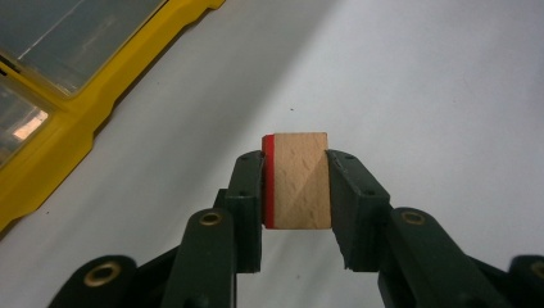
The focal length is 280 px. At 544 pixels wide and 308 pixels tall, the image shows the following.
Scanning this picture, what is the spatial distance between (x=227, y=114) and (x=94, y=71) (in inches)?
3.40

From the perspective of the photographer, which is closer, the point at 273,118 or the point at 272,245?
the point at 272,245

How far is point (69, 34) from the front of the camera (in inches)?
6.50

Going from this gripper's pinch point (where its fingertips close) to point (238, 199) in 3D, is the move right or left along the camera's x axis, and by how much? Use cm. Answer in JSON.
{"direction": "left", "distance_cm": 1.8}

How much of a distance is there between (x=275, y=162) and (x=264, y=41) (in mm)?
143

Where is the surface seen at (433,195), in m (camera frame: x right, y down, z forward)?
(0.084, 0.022, 0.144)

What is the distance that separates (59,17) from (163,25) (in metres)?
0.059

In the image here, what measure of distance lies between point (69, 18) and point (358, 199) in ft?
0.649

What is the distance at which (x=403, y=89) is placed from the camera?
173mm

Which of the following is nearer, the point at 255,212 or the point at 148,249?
the point at 255,212

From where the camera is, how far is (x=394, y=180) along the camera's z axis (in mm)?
150

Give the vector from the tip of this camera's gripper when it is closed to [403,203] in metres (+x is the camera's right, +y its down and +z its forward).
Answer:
(0.059, 0.018, 0.031)

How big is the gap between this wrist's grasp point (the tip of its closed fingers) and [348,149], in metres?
0.059

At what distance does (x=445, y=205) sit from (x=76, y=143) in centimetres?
21.3

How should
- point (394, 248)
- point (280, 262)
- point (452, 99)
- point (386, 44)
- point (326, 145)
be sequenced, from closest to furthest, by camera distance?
point (394, 248) → point (326, 145) → point (280, 262) → point (452, 99) → point (386, 44)

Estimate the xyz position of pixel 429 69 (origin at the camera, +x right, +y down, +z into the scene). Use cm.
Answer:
(10.0, -5.4, 17.6)

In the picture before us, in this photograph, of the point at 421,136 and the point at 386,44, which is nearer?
the point at 421,136

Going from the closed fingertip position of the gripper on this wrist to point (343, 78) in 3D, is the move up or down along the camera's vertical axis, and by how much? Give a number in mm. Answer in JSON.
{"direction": "up", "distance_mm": 57}

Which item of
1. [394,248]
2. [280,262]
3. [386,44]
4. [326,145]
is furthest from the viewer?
[386,44]

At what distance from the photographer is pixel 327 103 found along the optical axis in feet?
0.574

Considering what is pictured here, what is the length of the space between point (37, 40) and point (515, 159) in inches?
10.79

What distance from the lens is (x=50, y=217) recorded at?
0.538 ft

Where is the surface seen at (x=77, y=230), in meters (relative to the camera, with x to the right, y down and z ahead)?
(-0.112, 0.044, 0.159)

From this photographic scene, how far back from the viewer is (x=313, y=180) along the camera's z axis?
87 mm

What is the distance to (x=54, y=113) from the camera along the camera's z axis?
0.162 meters

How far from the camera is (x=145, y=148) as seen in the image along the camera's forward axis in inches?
6.96

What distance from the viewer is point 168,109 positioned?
18.7 cm
